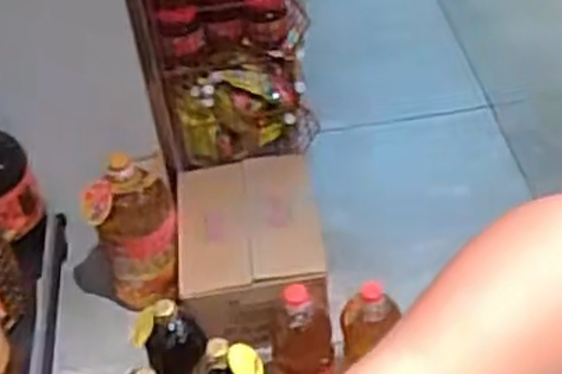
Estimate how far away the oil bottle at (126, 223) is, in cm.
168.1
